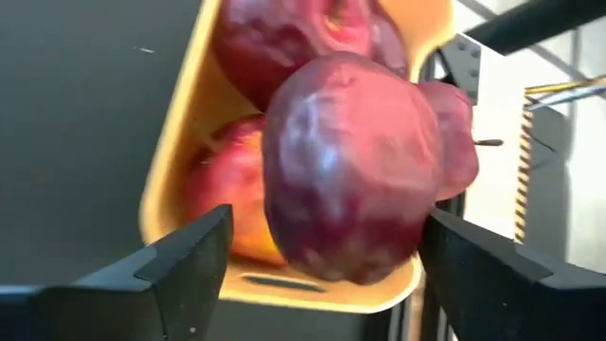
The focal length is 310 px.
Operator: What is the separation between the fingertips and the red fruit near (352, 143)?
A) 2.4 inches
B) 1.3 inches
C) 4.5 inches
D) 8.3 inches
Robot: B
